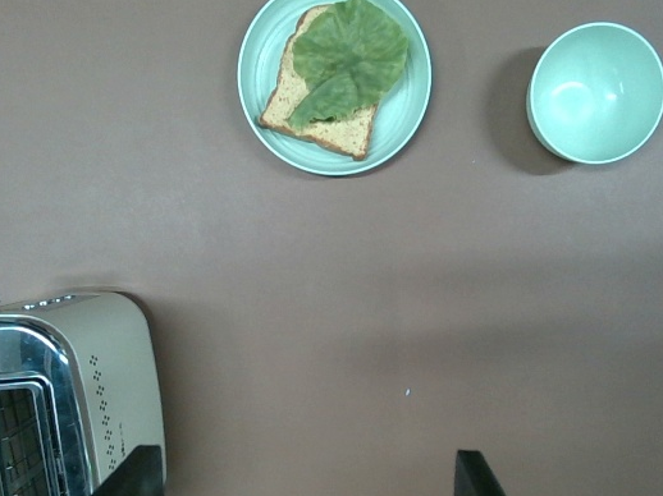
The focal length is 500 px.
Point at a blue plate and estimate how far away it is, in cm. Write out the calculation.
Position in the image: (401, 114)
Endpoints: (238, 76), (430, 76)
Size in pixels = 430 - 238 = 192 px
True size: about 19.9 cm
Distance from the camera = focal length * true size / size in pixels = 500 * 19.9 / 192 = 51.8 cm
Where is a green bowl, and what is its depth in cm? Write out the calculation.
Position in the image: (597, 95)
Endpoints: (597, 22), (597, 162)
Size in pixels = 162 - 22 = 140 px
True size: about 13.3 cm
Distance from the camera = focal length * true size / size in pixels = 500 * 13.3 / 140 = 47.5 cm
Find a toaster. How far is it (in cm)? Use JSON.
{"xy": [53, 376], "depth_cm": 38.0}
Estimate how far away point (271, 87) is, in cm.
52.1
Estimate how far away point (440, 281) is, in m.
0.55
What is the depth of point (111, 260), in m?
0.55
